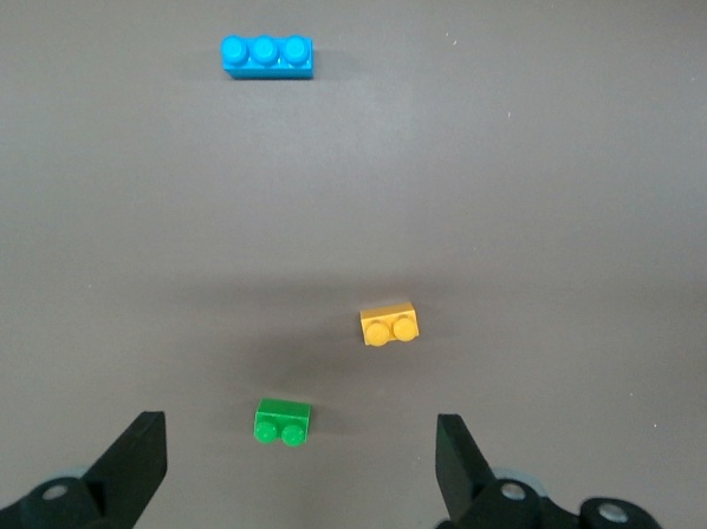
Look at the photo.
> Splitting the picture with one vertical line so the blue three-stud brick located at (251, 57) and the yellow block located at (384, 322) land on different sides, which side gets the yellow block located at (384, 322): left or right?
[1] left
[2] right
[2] right
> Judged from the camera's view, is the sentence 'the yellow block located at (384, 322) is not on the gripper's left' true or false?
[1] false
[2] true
[2] true
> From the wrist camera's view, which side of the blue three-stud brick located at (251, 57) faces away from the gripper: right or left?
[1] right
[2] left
[2] left
